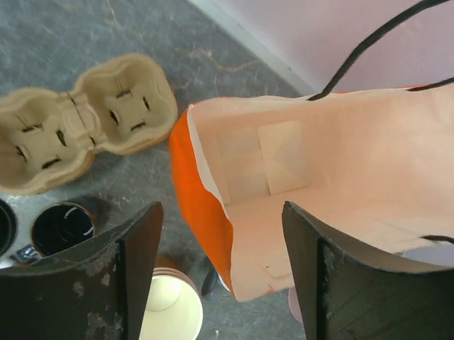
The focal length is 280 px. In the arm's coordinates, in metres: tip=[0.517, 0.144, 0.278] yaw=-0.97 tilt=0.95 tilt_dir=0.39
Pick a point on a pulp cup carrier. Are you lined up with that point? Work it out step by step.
Pulp cup carrier: pixel (85, 120)
Where the gripper would land if it went straight down: (173, 195)
Offset right in the picture ≈ -0.103 m
Offset up in the picture ≈ 0.086 m
Picture right, in the arm's axes = (cos(yaw), sin(yaw)) = (cos(-0.97), sin(-0.97)) = (0.565, -0.825)
Picture up, in the arm's axes = (-sin(yaw), cos(yaw)) = (0.825, 0.565)
Move = offset right × picture right + offset up × picture up = -0.103 × (0.565, -0.825) + 0.086 × (0.825, 0.565) = (0.013, 0.134) m
Target = tip + move = (0.517, 0.144) + (0.013, 0.134) = (0.530, 0.278) m
Distance to move = √(0.013² + 0.134²) = 0.135 m
Lined up (within 0.02 m)? 0.135 ≥ 0.02, so no
